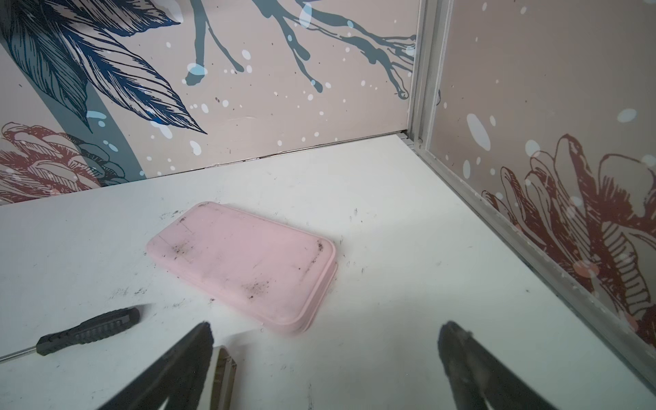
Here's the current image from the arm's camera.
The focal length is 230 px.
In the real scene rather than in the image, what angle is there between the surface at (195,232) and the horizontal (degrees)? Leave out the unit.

0

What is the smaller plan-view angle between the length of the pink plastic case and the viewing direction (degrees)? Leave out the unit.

59

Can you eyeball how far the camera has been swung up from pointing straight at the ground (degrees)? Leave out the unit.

51

